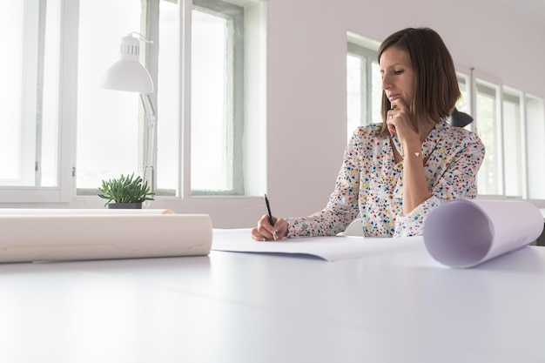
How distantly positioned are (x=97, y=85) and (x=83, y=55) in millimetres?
150

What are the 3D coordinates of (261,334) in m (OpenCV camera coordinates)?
(-0.01, 0.09, 0.28)

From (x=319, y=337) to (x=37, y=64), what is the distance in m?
2.25

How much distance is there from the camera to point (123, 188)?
1800 mm

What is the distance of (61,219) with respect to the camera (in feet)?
2.13

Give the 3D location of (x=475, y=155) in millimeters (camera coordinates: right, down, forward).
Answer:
(598, -77, 1505)

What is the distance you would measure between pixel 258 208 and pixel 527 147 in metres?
4.38

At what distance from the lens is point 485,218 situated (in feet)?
2.17

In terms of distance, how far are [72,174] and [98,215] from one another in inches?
67.4

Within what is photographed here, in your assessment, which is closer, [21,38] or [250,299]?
[250,299]

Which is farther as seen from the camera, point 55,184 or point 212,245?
point 55,184

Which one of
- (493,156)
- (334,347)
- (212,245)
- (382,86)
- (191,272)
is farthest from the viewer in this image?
(493,156)

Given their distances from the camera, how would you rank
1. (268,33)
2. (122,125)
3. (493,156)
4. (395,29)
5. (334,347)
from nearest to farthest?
1. (334,347)
2. (122,125)
3. (268,33)
4. (395,29)
5. (493,156)

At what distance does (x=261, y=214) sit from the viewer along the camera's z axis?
3.13m

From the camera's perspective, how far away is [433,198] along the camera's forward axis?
1318 millimetres

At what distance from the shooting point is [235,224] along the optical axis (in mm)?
2943

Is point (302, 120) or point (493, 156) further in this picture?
point (493, 156)

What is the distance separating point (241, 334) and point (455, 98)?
5.23 feet

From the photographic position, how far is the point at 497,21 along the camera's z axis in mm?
5523

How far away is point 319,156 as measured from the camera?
136 inches

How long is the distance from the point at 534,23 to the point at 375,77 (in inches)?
128

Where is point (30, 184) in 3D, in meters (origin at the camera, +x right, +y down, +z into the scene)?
(-1.03, 0.01, 2.19)

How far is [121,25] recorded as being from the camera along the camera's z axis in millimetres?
2543
